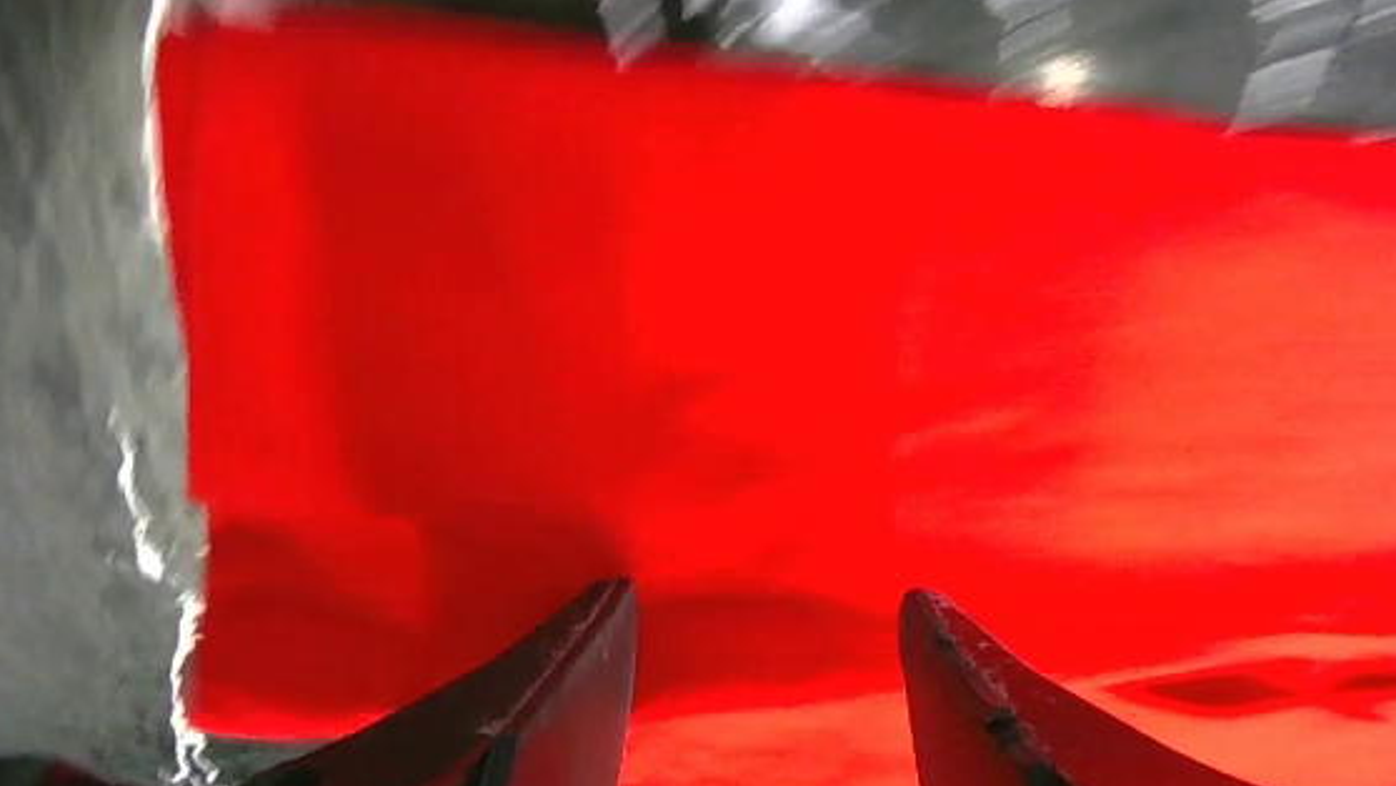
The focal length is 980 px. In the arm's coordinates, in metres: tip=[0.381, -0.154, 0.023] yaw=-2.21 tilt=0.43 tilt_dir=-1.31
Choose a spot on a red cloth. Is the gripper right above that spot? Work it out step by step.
Red cloth: at (784, 349)
Spot straight below the gripper: (750, 571)
Gap right in the image ≈ 0.006 m
Gap up in the image ≈ 0.038 m
Image right, in the arm's axes = (cos(yaw), sin(yaw)) = (cos(-2.21), sin(-2.21)) = (-0.597, -0.803)
Image up, in the arm's axes = (-sin(yaw), cos(yaw)) = (0.803, -0.597)
Move = gap right × image right + gap up × image up = 0.006 × (-0.597, -0.803) + 0.038 × (0.803, -0.597) = (0.027, -0.028) m
Target = tip + move = (0.381, -0.154) + (0.027, -0.028) = (0.408, -0.182) m
Length of the move = √(0.027² + (-0.028)²) = 0.039 m
Lined up (within 0.02 m)? 0.039 ≥ 0.02, so no
